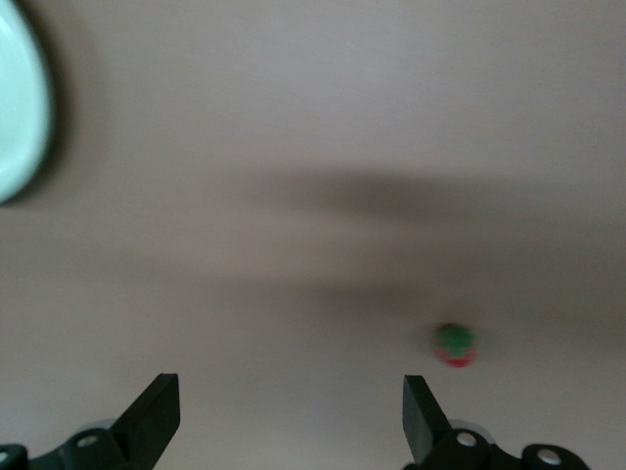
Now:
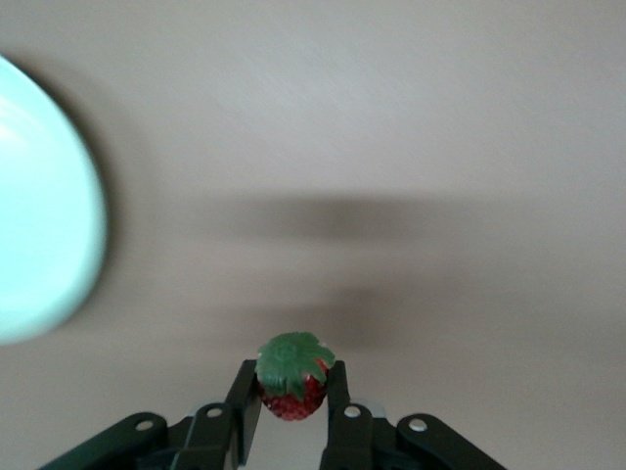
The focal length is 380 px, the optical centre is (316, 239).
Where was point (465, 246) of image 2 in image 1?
[384, 150]
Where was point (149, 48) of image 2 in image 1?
out of view
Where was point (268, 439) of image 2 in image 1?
[209, 323]
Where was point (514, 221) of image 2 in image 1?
[431, 128]
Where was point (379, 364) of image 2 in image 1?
[305, 260]
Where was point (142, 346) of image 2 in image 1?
[99, 232]
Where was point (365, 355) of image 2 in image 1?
[292, 251]
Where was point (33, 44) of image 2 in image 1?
out of view
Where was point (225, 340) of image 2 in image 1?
[170, 230]
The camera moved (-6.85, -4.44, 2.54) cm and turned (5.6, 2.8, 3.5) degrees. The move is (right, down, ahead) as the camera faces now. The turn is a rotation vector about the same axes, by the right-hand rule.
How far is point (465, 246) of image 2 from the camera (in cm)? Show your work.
Same point in image 1: (384, 150)
Lens distortion: small
Without the rotation = (384, 150) rotated by (-5.6, -2.8, -3.5) degrees = (360, 186)
Shift in x = 360 - 465 = -105 px
Pixels from centre = 360 - 316 = 44 px
Depth = (focal length * move right - pixels from centre * move ahead) / shift = (380 * (-6.85) - 44 * 2.54) / (-105) = (-2603 - 111.76) / (-105) = -2714.76 / (-105) = 25.9 cm
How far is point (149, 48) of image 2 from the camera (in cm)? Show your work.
Same point in image 1: out of view, so can't triangulate
Estimated depth ≈ 23.9 cm
